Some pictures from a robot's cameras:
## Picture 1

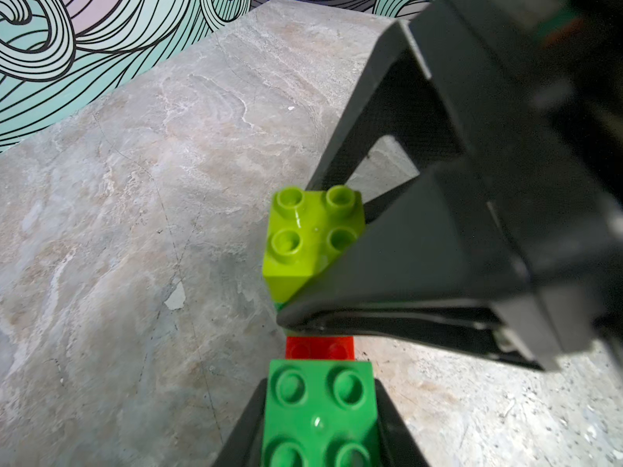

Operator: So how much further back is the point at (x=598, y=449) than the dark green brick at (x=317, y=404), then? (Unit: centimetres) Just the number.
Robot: 6.8
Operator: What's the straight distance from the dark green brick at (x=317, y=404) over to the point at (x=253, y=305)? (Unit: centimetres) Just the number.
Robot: 13.4
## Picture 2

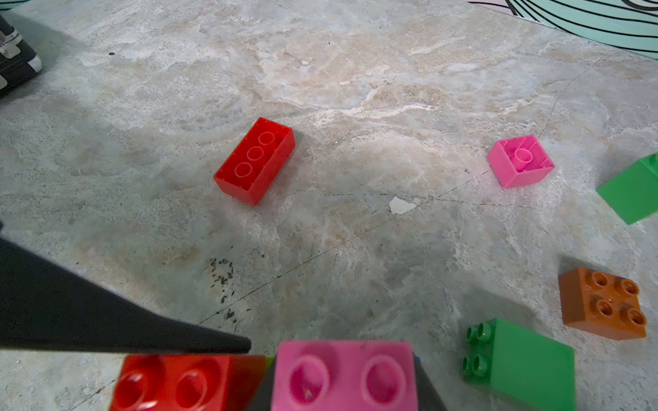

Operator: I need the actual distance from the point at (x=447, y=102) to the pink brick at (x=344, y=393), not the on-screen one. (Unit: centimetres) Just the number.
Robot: 27.5
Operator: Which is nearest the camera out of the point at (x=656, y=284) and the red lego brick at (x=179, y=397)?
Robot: red lego brick at (x=179, y=397)
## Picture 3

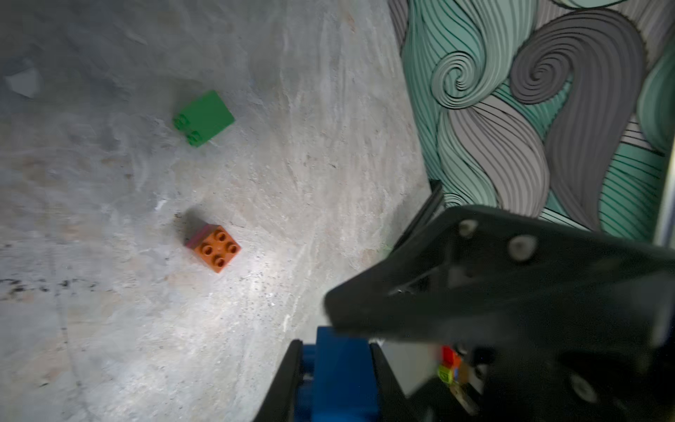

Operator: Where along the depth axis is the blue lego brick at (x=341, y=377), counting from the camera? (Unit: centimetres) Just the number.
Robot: 7.6
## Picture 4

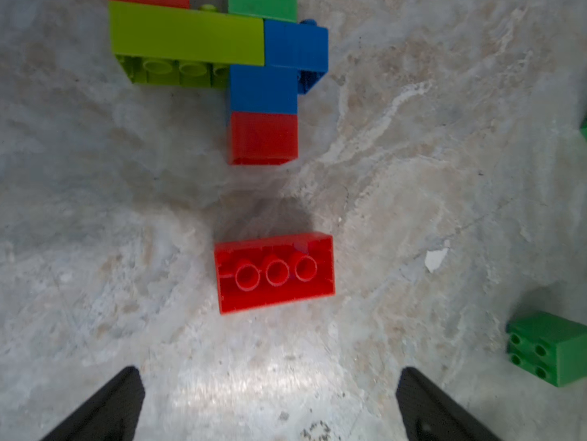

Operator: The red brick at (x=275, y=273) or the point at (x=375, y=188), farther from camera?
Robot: point at (x=375, y=188)
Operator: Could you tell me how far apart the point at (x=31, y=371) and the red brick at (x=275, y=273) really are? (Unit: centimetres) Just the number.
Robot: 13.8
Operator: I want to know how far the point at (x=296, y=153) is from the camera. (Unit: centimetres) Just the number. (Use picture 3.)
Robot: 33.9
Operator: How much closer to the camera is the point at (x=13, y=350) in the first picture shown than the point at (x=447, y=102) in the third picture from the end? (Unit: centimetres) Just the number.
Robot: 8.1
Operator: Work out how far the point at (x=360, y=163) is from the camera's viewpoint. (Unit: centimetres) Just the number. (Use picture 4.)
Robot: 18.1
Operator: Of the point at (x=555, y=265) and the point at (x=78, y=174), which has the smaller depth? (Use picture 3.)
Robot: point at (x=555, y=265)
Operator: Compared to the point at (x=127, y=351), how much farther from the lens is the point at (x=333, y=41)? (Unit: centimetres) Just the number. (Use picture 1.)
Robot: 25.8
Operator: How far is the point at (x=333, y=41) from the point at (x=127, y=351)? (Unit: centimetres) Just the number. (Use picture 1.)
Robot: 48.5
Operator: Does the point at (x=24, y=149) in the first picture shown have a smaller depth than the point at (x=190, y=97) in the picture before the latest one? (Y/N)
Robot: N
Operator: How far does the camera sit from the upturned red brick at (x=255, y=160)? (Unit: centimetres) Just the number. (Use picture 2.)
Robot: 20.7
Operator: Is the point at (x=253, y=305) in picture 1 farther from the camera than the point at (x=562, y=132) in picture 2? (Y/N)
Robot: N
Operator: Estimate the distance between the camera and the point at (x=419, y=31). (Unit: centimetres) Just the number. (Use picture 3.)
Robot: 53.7
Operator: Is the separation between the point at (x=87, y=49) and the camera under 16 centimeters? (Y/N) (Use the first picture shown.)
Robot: N
